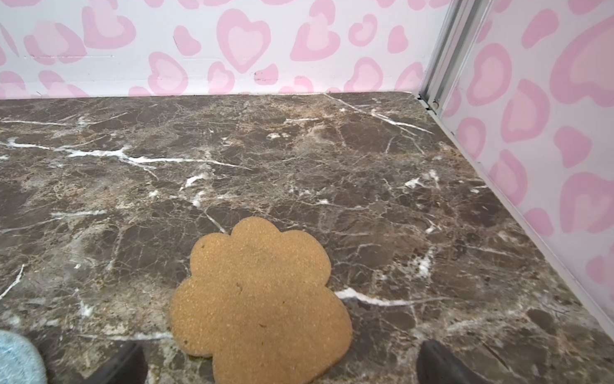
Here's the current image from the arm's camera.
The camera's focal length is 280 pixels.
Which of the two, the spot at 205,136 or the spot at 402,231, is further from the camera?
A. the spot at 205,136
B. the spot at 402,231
A.
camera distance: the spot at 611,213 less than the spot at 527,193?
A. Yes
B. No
A.
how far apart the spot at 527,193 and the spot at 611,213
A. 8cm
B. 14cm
A.
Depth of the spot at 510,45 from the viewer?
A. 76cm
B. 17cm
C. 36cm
C.
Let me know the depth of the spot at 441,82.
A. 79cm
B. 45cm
B.
